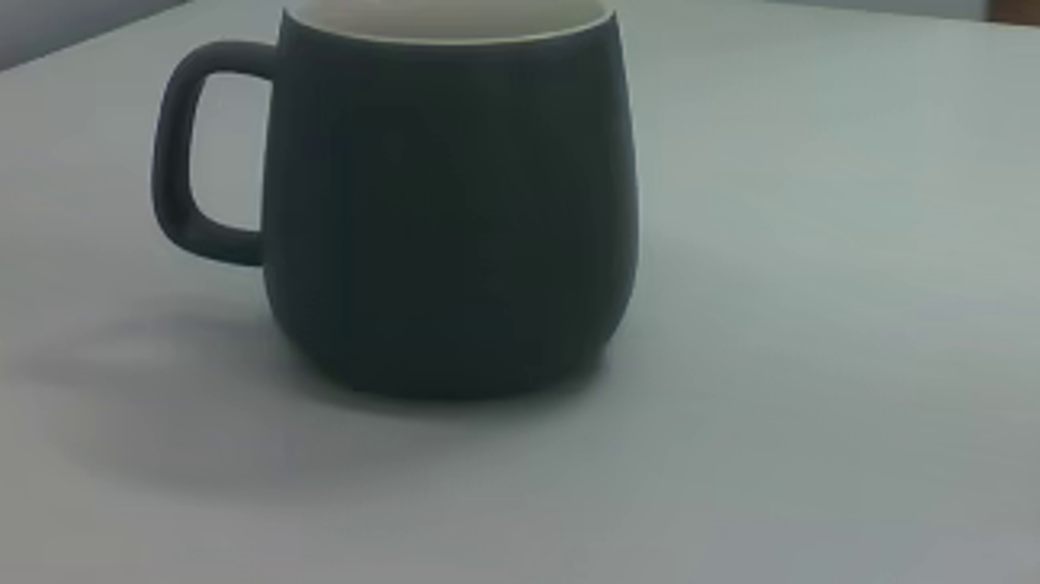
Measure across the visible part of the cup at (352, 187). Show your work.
True size ≈ 12.7 cm
Edges: (152, 187), (637, 187)
Size in pixels = 637 - 152 = 485 px
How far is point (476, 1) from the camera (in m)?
0.501
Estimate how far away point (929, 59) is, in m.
0.782
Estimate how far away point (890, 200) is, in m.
0.609
